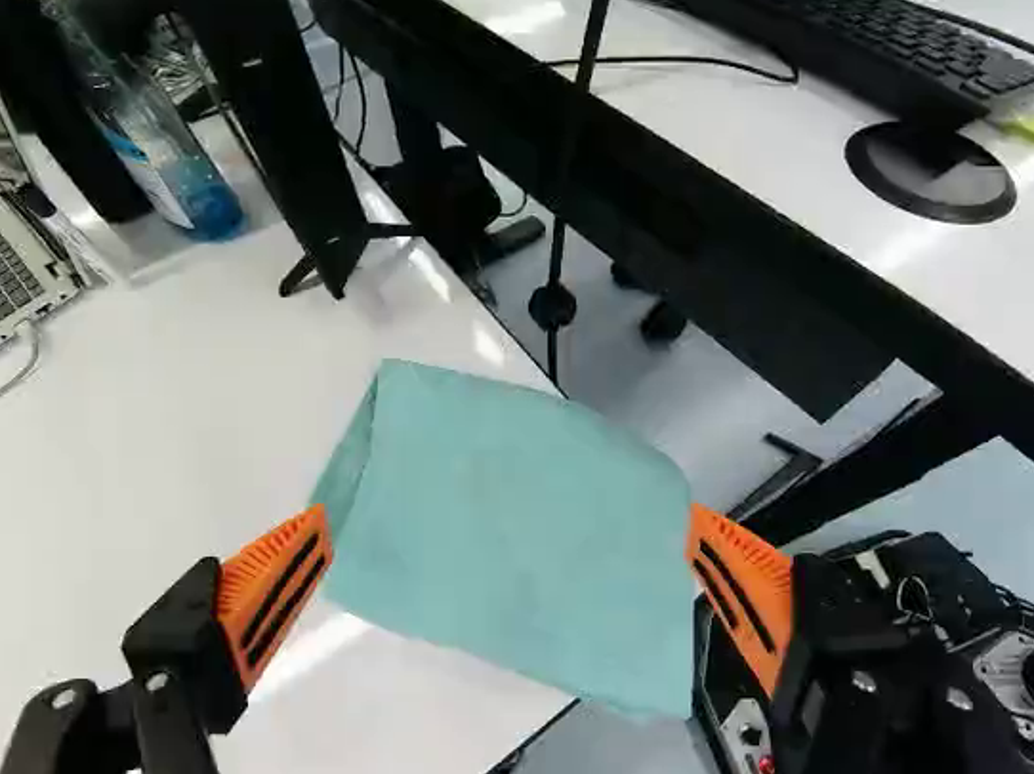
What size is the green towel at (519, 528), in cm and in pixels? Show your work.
True size ≈ 27.4 cm
Opposite edges: (329, 463), (693, 589)
Size in the image = √((693 - 329)² + (589 - 463)²) = 385 px
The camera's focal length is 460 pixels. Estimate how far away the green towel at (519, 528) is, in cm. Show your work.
Depth = focal length × true size / size in the image = 460 × 27.4 / 385 = 32.7 cm
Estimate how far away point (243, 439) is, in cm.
37.3
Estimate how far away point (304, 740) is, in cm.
27.4
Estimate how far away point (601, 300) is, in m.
1.442
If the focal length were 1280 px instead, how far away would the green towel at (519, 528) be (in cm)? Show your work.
Depth = focal length × true size / size in the image = 1280 × 27.4 / 385 = 91.1 cm
